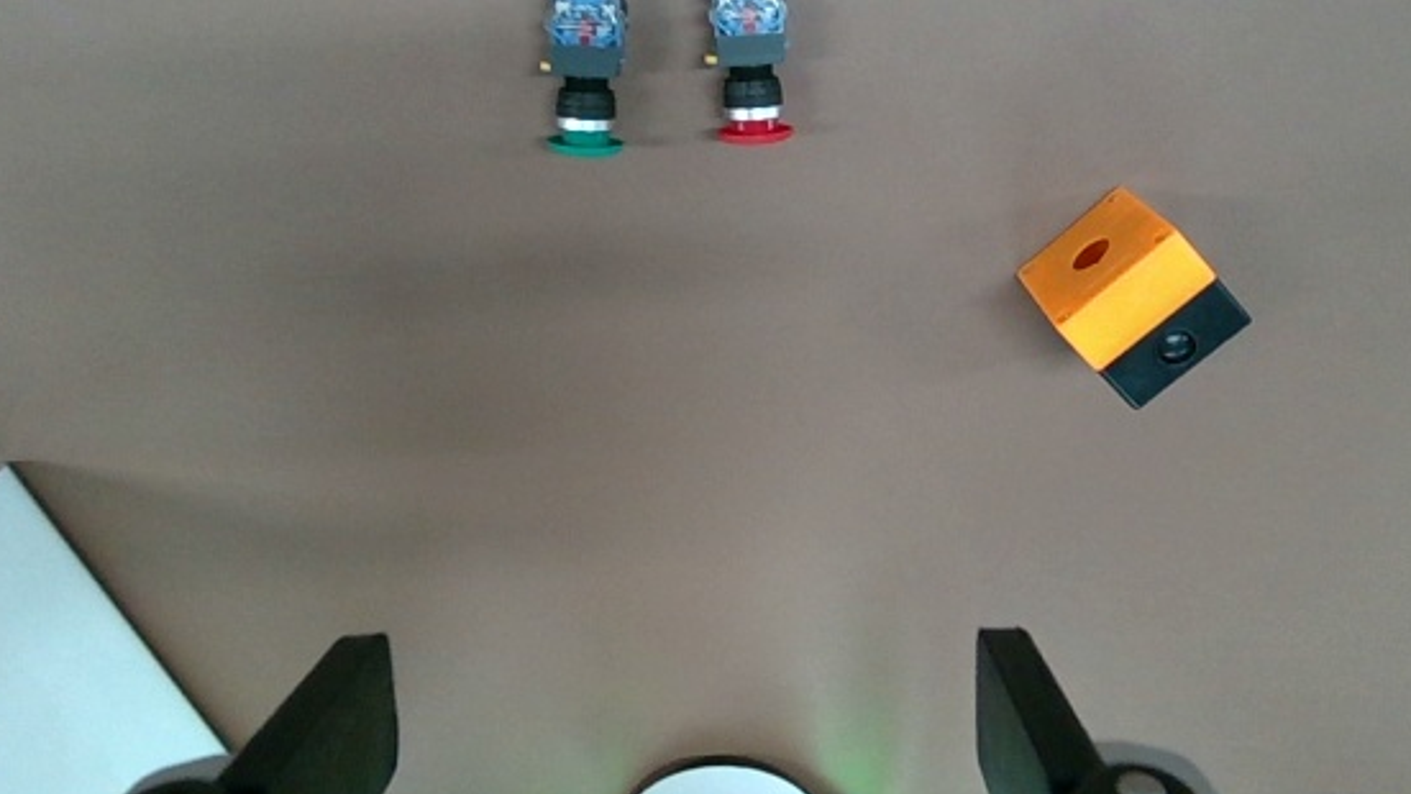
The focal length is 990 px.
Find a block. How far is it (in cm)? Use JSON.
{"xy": [1122, 285], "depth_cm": 46.6}
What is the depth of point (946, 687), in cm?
65.8
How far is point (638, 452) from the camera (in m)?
0.585
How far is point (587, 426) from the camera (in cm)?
57.8
